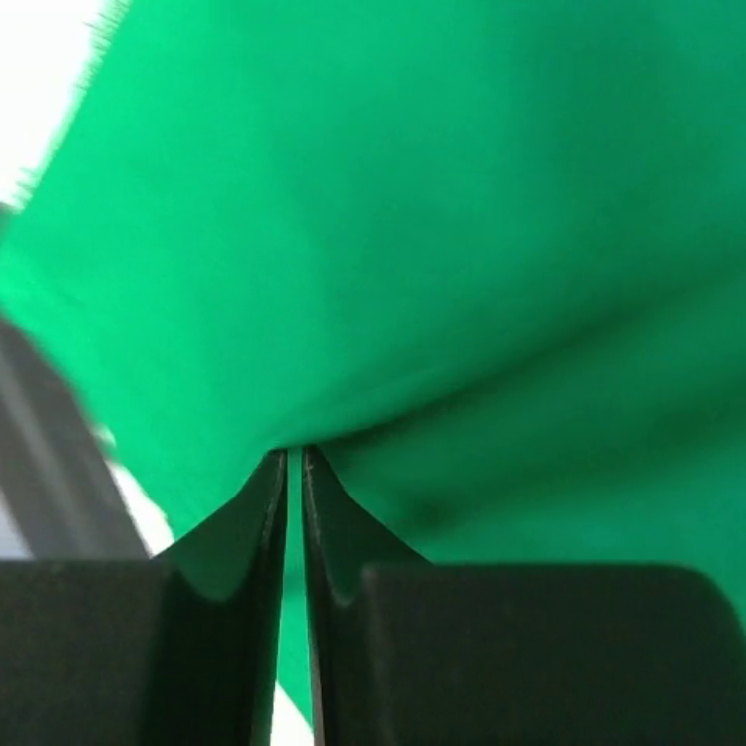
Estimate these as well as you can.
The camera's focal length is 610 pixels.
- How far must the fingertips go to be at the green cloth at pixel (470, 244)?
- 3 inches
